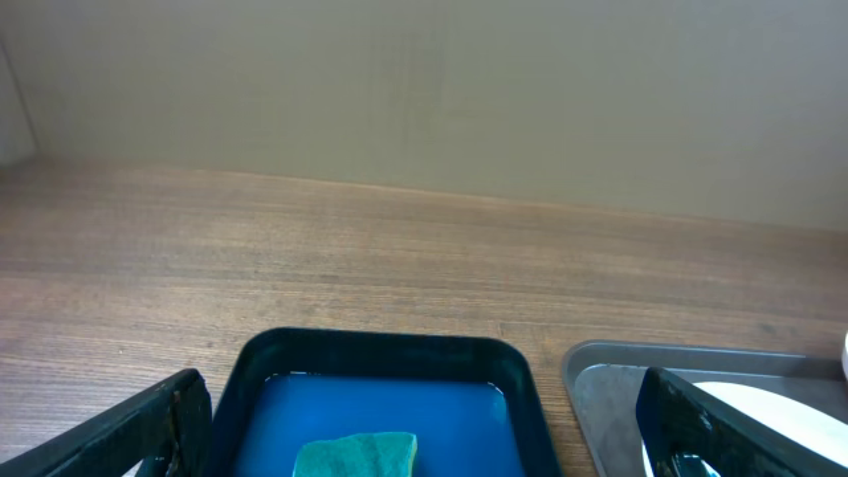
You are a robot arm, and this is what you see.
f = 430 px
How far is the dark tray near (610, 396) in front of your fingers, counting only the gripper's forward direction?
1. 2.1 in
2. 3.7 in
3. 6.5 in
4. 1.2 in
3. 6.5 in
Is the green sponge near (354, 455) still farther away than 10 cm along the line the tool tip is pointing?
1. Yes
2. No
2. No
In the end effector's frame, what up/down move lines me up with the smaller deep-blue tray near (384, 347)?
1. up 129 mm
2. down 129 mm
2. down 129 mm
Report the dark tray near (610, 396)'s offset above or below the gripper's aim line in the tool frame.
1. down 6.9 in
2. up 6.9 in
1. down 6.9 in
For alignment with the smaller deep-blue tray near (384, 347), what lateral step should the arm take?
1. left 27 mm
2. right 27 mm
1. left 27 mm
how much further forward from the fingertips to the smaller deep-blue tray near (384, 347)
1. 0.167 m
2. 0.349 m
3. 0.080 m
1. 0.167 m
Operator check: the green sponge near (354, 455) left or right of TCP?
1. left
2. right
1. left
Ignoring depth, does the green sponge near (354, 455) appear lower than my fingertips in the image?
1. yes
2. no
1. yes
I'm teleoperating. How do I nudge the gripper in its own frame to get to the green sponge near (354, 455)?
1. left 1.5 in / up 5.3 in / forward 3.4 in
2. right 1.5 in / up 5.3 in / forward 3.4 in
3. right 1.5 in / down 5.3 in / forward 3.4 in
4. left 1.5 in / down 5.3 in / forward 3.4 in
4. left 1.5 in / down 5.3 in / forward 3.4 in
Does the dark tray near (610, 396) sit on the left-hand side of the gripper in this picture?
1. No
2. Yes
1. No
